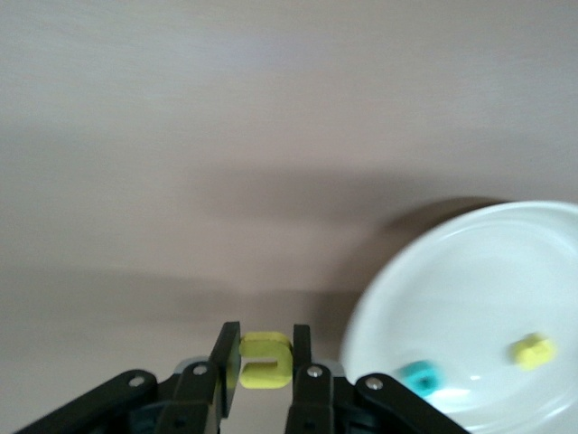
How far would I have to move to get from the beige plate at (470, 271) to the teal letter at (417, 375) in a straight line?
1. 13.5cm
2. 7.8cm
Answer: 2
